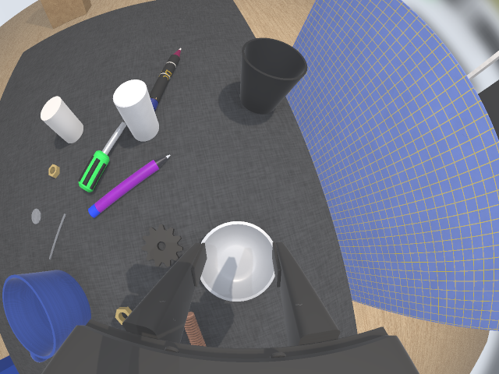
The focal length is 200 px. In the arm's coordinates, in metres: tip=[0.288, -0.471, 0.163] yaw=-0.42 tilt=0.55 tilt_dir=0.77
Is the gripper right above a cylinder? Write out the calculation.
Cylinder: at (136, 109)
Spot straight below the gripper: (227, 246)
Offset right in the picture: about -0.098 m
Offset up in the picture: about 0.125 m
Picture right, in the arm's axes = (cos(yaw), sin(yaw)) = (cos(-0.42), sin(-0.42)) = (0.913, -0.408)
Picture up, in the arm's axes = (-sin(yaw), cos(yaw)) = (0.408, 0.913)
Move = offset right * picture right + offset up * picture up = -0.098 * (0.913, -0.408) + 0.125 * (0.408, 0.913) = (-0.038, 0.154) m
Goal = tip + move = (0.288, -0.471) + (-0.038, 0.154) = (0.250, -0.317) m
Distance to move = sqrt((-0.038)^2 + 0.154^2) = 0.159 m
Lined up (within 0.02 m)? 0.159 >= 0.02, so no
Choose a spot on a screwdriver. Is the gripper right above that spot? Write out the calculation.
Screwdriver: at (98, 163)
Spot straight below the gripper: (227, 246)
Offset right in the picture: about -0.154 m
Offset up in the picture: about 0.085 m
Picture right, in the arm's axes = (cos(yaw), sin(yaw)) = (cos(-0.42), sin(-0.42)) = (0.913, -0.408)
Picture up, in the arm's axes = (-sin(yaw), cos(yaw)) = (0.408, 0.913)
Move = offset right * picture right + offset up * picture up = -0.154 * (0.913, -0.408) + 0.085 * (0.408, 0.913) = (-0.106, 0.140) m
Goal = tip + move = (0.288, -0.471) + (-0.106, 0.140) = (0.182, -0.331) m
Distance to move = sqrt((-0.106)^2 + 0.140^2) = 0.176 m
Lined up (within 0.02 m)? 0.176 >= 0.02, so no
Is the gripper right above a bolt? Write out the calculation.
Bolt: at (193, 330)
Spot straight below the gripper: (227, 246)
Offset right in the picture: about -0.038 m
Offset up in the picture: about -0.091 m
Picture right, in the arm's axes = (cos(yaw), sin(yaw)) = (cos(-0.42), sin(-0.42)) = (0.913, -0.408)
Picture up, in the arm's axes = (-sin(yaw), cos(yaw)) = (0.408, 0.913)
Move = offset right * picture right + offset up * picture up = -0.038 * (0.913, -0.408) + (-0.091) * (0.408, 0.913) = (-0.072, -0.068) m
Goal = tip + move = (0.288, -0.471) + (-0.072, -0.068) = (0.216, -0.539) m
Distance to move = sqrt((-0.072)^2 + (-0.068)^2) = 0.099 m
Lined up (within 0.02 m)? 0.099 >= 0.02, so no
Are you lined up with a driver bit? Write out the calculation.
Driver bit: at (57, 235)
Spot straight below the gripper: (227, 246)
Offset right in the picture: about -0.221 m
Offset up in the picture: about -0.005 m (as if seen from straight overhead; perspective puts the point's pixel above the landing spot)
Picture right, in the arm's axes = (cos(yaw), sin(yaw)) = (cos(-0.42), sin(-0.42)) = (0.913, -0.408)
Picture up, in the arm's axes = (-sin(yaw), cos(yaw)) = (0.408, 0.913)
Move = offset right * picture right + offset up * picture up = -0.221 * (0.913, -0.408) + (-0.005) * (0.408, 0.913) = (-0.204, 0.086) m
Goal = tip + move = (0.288, -0.471) + (-0.204, 0.086) = (0.084, -0.385) m
Distance to move = sqrt((-0.204)^2 + 0.086^2) = 0.221 m
Lined up (within 0.02 m)? 0.221 >= 0.02, so no
